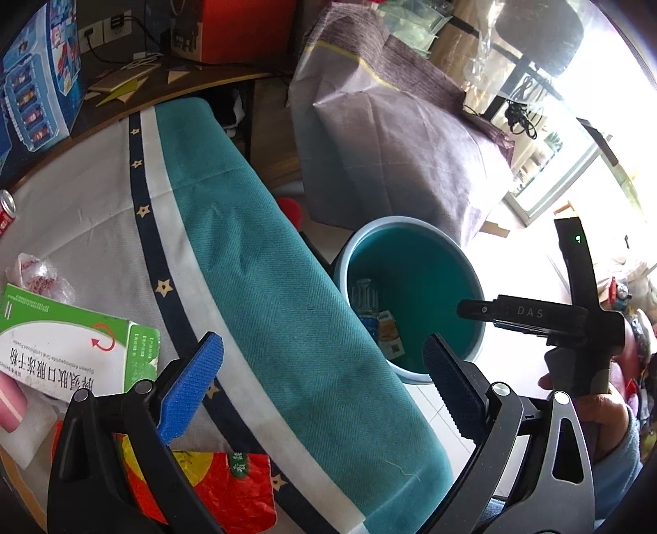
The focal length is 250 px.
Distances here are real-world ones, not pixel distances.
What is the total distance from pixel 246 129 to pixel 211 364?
0.534 m

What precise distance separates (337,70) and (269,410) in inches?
19.82

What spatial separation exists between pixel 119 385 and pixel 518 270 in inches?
60.10

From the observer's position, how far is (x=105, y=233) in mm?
184

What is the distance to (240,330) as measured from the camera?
18.3 cm

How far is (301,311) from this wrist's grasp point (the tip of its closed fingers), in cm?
7.3

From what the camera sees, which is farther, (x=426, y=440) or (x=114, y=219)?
(x=114, y=219)

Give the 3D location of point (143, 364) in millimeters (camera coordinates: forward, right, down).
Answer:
(130, -121, 67)

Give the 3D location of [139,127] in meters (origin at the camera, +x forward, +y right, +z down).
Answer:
(0.259, -0.270, -0.207)

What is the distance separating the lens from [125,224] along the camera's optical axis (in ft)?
0.635

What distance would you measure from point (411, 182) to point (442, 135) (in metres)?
0.151

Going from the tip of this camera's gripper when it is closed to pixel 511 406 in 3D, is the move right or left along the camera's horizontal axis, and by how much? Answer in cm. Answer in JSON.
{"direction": "right", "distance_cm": 5.9}

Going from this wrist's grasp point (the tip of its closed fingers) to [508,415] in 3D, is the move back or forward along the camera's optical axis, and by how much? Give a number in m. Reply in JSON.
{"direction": "back", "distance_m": 0.081}

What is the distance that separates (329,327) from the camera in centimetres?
20.0

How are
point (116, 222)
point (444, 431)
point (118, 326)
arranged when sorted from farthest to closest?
point (444, 431)
point (116, 222)
point (118, 326)

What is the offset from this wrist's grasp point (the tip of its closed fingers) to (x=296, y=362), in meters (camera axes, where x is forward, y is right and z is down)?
(0.050, -0.018, 0.037)

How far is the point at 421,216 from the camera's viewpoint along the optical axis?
391 millimetres

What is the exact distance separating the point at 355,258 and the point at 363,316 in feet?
0.324

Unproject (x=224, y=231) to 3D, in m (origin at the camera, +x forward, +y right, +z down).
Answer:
(0.218, -0.088, -0.033)

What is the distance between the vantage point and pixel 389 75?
43.9cm

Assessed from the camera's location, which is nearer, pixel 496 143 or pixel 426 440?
pixel 426 440

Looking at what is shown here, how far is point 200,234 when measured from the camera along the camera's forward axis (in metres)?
0.210

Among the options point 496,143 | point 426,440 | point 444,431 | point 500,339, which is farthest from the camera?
point 500,339

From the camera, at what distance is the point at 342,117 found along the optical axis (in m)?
0.397

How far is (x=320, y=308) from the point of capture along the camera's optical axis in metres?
0.206

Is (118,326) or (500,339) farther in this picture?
(500,339)

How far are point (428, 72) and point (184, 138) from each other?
0.556 metres
